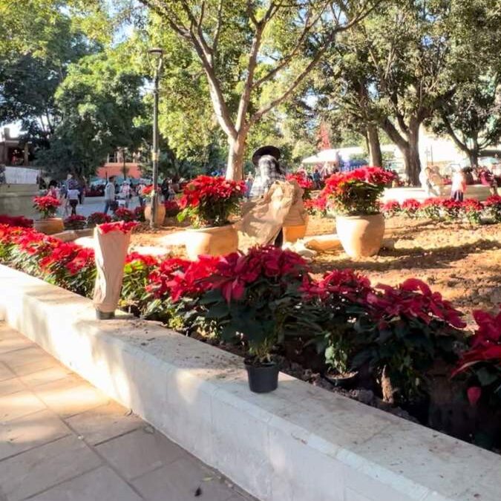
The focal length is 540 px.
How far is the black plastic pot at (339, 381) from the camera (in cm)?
272.9
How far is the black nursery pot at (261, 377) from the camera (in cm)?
227.7
